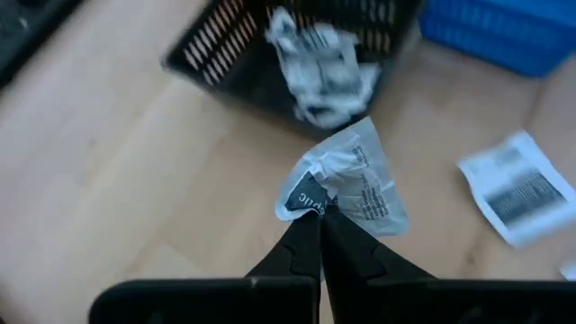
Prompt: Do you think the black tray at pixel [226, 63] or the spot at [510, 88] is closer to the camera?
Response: The spot at [510, 88].

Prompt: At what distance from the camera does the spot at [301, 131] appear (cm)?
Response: 22.4cm.

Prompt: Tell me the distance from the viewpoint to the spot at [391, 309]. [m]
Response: 0.046m.

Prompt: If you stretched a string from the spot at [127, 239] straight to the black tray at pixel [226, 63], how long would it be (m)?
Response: 0.165m.

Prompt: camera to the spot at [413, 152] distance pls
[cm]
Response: 19.8cm.

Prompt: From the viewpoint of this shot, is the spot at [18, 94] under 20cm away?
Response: No.

